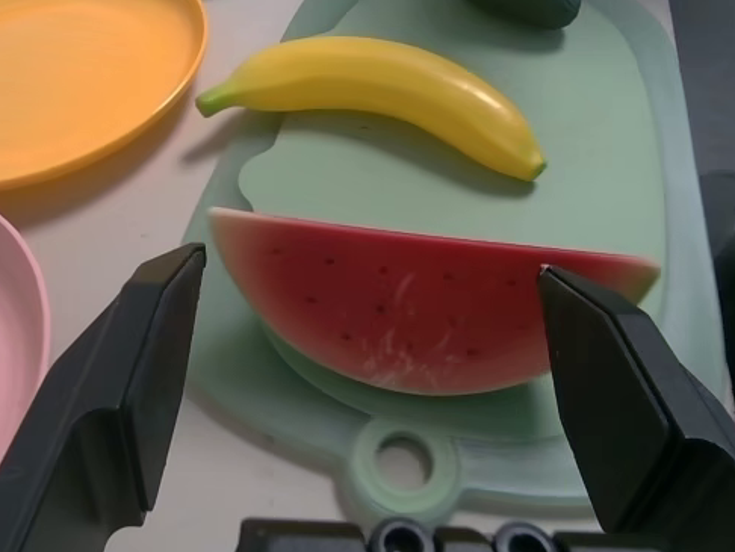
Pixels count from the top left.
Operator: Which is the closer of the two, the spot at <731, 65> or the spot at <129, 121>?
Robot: The spot at <129, 121>.
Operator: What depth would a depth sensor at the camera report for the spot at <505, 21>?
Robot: ~34.7 centimetres.
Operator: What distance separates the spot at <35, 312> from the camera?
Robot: ~21.8 centimetres.
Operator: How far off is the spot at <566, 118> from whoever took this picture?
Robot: ~30.0 centimetres.
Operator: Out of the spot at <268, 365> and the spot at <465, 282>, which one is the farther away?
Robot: The spot at <268, 365>.
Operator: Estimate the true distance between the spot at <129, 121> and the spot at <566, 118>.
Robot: ~22.0 centimetres.
